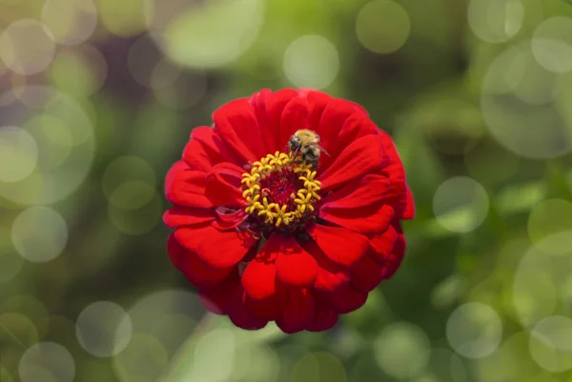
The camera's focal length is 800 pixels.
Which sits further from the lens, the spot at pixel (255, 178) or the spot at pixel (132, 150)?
The spot at pixel (132, 150).
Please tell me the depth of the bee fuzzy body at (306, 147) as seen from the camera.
244 millimeters.
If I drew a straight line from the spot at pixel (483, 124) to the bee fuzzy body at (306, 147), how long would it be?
130 millimeters.
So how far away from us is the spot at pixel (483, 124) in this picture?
346 millimeters.
